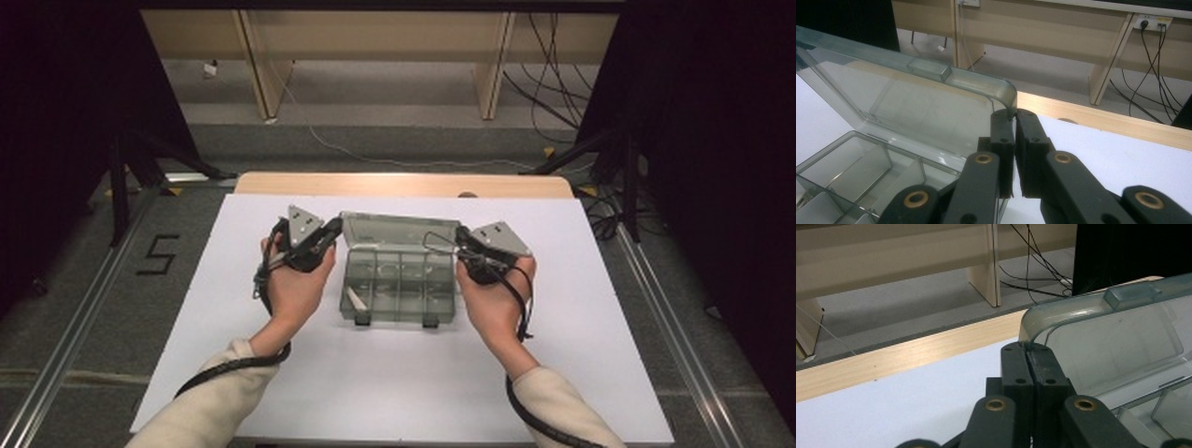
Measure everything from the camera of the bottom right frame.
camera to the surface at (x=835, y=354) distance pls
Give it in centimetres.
144.6 cm
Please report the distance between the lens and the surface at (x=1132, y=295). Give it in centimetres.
10.1 cm
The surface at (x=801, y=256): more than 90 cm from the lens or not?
yes
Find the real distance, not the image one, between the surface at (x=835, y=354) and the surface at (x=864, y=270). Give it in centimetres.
49.6 cm
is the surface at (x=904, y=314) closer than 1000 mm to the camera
no
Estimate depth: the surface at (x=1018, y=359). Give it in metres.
0.096 m
